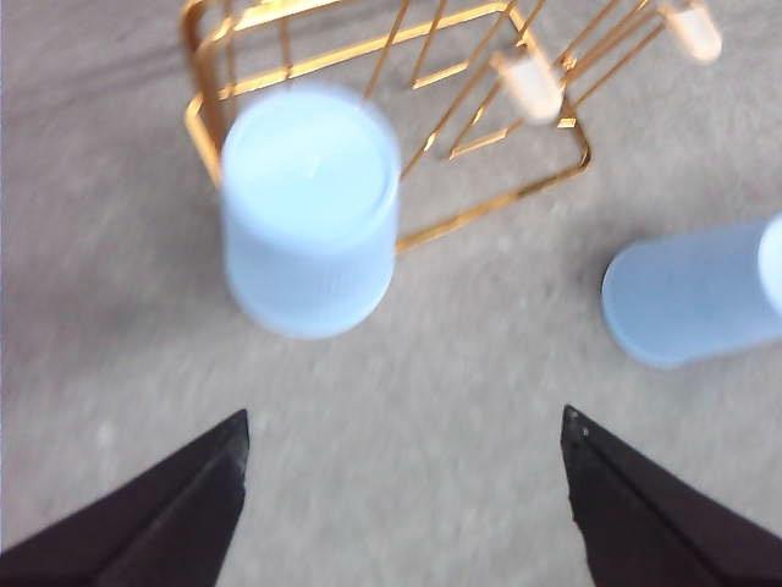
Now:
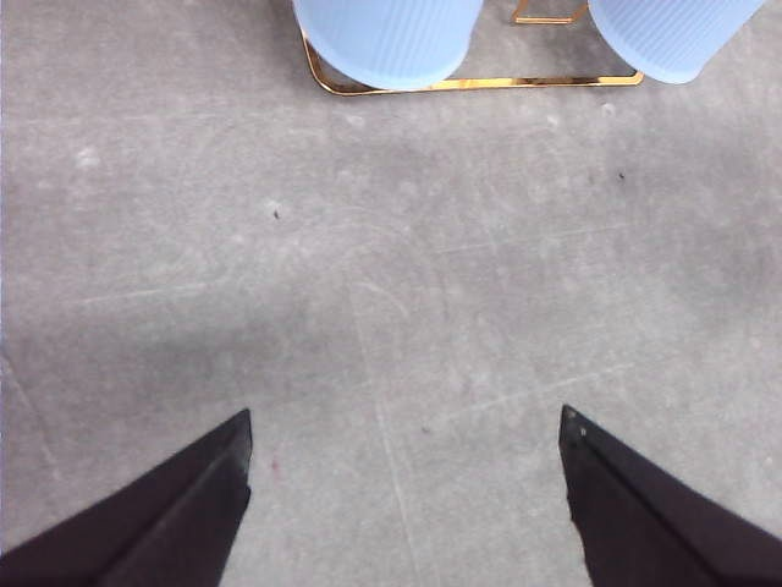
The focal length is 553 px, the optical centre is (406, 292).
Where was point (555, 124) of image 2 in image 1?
[505, 247]
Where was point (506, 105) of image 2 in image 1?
[454, 247]
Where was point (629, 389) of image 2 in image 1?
hidden
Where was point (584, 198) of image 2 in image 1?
[543, 314]
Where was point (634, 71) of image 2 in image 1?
[582, 155]
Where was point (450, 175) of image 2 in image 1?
[412, 337]
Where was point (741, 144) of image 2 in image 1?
[705, 194]
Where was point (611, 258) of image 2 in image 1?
[577, 366]
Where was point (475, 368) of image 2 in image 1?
[462, 512]
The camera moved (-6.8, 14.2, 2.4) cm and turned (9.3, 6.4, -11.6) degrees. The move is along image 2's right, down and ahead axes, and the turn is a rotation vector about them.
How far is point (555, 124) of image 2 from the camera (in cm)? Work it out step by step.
Match in image 1: (505, 247)
Lens distortion: small
With the camera's turn undone = (505, 247) rotated by (-9.3, -6.4, 11.6) degrees = (441, 351)
Parallax in y = 351 - 124 = 227 px
Pixels from centre = 351 - 292 = 59 px
Depth = (focal length * move down - pixels from centre * move ahead) / parallax = (553 * 14.2 - 59 * 2.4) / 227 = (7852.6 - 141.6) / 227 = 7711 / 227 = 34.0 cm
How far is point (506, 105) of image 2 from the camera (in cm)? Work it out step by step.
Match in image 1: (454, 247)
Lens distortion: small
With the camera's turn undone = (454, 247) rotated by (-9.3, -6.4, 11.6) degrees = (391, 341)
Parallax in y = 341 - 105 = 236 px
Pixels from centre = 341 - 292 = 49 px
Depth = (focal length * move down - pixels from centre * move ahead) / parallax = (553 * 14.2 - 49 * 2.4) / 236 = (7852.6 - 117.6) / 236 = 7735 / 236 = 32.8 cm
